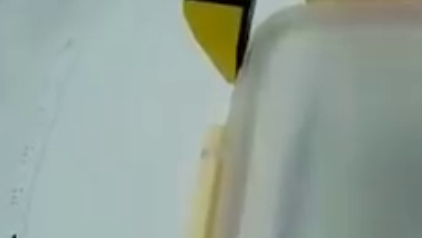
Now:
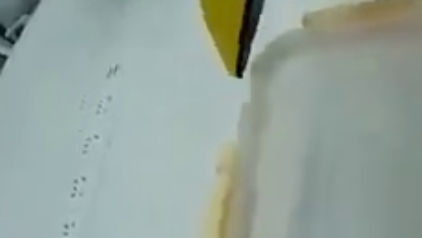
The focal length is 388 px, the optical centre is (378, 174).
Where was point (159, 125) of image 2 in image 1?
[96, 103]
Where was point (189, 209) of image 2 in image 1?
[108, 186]
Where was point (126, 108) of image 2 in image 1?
[74, 84]
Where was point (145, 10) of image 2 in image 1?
out of view
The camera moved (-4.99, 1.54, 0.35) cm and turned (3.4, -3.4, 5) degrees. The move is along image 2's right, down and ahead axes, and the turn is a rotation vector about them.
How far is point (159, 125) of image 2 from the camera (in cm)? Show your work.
Match in image 1: (96, 103)
Lens distortion: too large to triangulate
Depth by eye ≈ 26.6 cm
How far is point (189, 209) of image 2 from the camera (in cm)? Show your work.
Match in image 1: (108, 186)
Lens distortion: too large to triangulate
Depth by eye ≈ 22.7 cm
